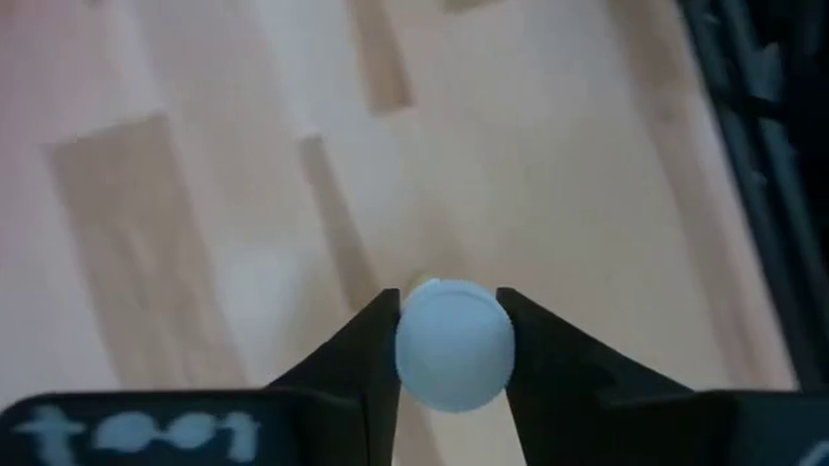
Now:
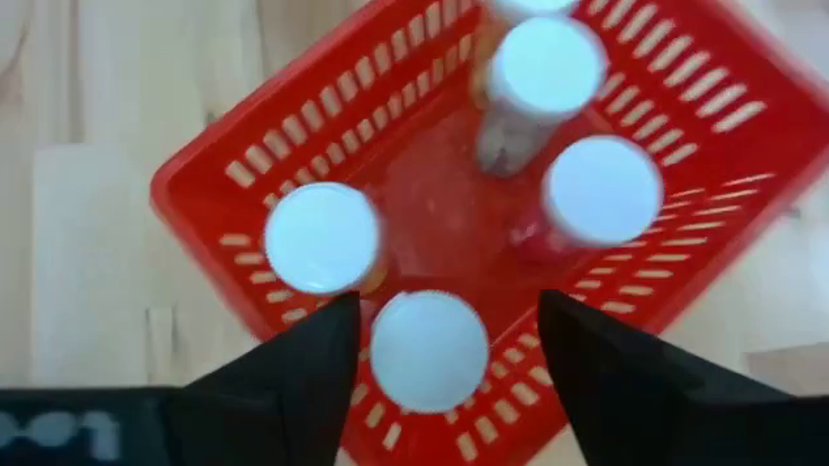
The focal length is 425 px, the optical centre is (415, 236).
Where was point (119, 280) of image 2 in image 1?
out of view
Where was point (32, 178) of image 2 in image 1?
out of view
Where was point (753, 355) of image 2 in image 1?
[54, 157]
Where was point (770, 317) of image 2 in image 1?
[69, 117]
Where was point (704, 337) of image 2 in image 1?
[3, 147]
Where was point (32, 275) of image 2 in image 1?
out of view
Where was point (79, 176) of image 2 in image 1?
out of view
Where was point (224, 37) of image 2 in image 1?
out of view
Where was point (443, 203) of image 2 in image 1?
out of view
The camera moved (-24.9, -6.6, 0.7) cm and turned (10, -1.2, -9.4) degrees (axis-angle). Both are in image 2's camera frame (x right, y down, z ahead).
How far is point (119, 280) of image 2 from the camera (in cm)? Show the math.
Same point in image 1: out of view, so can't triangulate
Depth ≈ 16.2 cm
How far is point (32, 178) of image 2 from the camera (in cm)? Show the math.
Same point in image 1: out of view, so can't triangulate
Depth ≈ 16.8 cm
